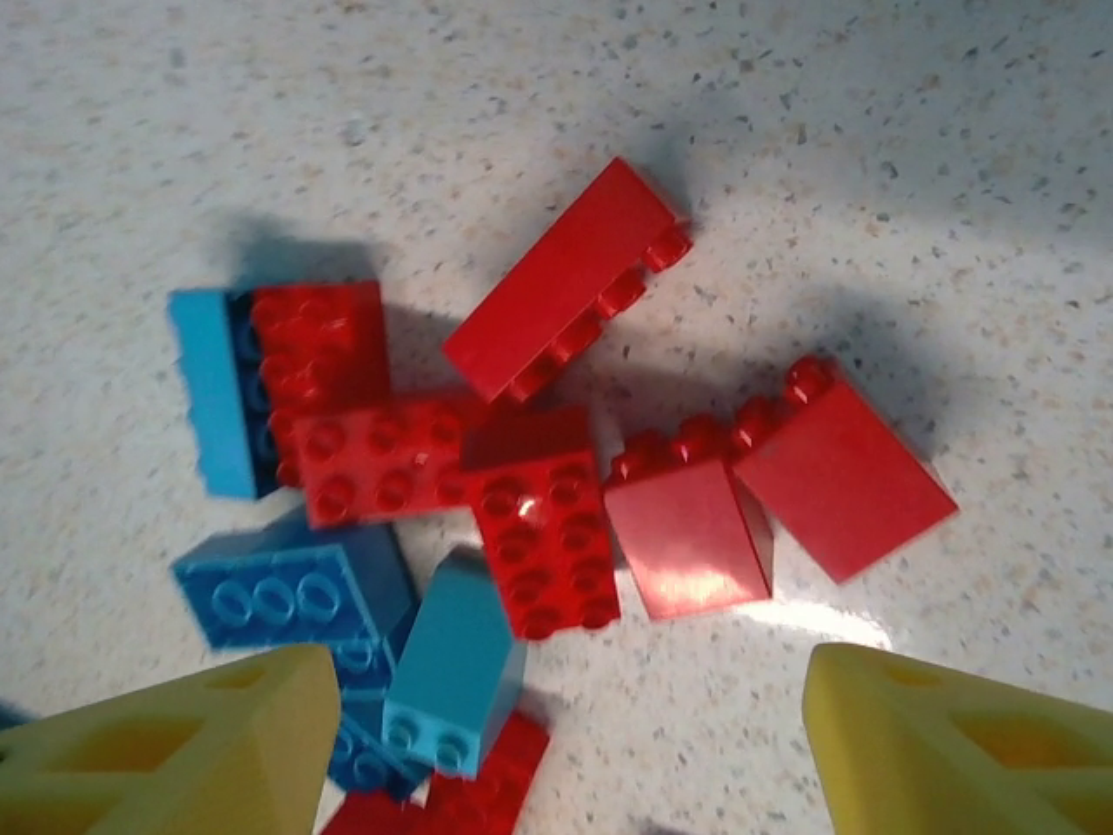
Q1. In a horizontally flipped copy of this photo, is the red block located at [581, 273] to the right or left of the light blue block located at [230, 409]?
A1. left

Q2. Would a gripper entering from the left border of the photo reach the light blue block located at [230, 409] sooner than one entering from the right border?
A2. yes

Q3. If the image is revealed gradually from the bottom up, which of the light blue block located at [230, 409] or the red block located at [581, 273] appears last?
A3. the red block

